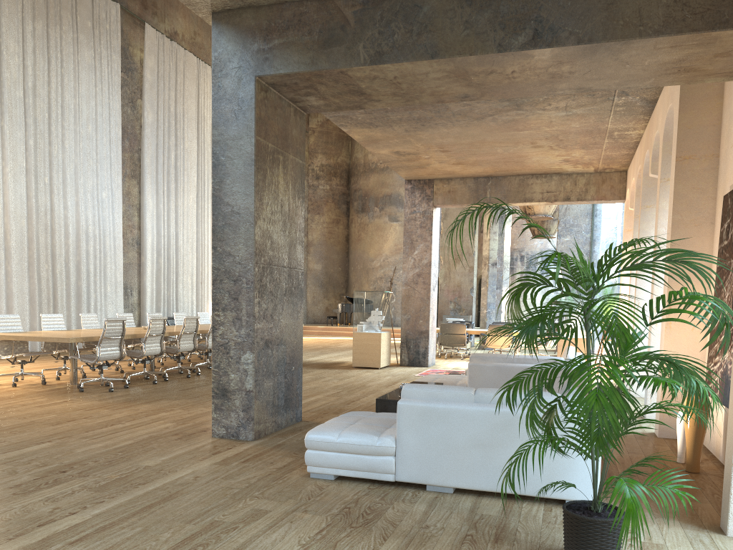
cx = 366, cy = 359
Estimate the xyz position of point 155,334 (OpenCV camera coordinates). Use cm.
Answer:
(-326, -40, 973)

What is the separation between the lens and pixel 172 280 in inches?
725

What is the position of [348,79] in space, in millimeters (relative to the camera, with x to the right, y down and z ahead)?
(-155, -2480, 5569)

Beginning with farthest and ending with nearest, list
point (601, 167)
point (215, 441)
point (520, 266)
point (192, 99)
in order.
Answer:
point (520, 266), point (192, 99), point (601, 167), point (215, 441)

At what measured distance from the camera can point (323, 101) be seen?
6176 millimetres

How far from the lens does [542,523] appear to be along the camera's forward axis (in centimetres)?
377

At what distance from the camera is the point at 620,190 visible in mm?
11754

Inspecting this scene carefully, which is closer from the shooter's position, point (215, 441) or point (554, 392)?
point (554, 392)

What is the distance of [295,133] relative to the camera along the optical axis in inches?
252

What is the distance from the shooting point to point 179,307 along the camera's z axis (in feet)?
61.8

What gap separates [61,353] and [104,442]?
1013 centimetres

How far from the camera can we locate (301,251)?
6.65m

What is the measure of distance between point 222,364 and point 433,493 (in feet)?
8.30

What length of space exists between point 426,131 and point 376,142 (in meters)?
1.00

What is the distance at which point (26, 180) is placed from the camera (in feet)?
44.2

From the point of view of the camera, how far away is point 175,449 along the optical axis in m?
5.44

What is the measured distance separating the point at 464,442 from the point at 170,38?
18.0 metres

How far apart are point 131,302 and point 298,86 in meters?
12.7

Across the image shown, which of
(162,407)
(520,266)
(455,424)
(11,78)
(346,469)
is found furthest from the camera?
(520,266)

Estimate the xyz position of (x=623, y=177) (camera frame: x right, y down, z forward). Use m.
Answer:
(4.79, -3.40, 11.72)

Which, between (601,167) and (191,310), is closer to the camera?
(601,167)

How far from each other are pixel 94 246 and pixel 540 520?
47.4ft

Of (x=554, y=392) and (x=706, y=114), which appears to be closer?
(x=554, y=392)
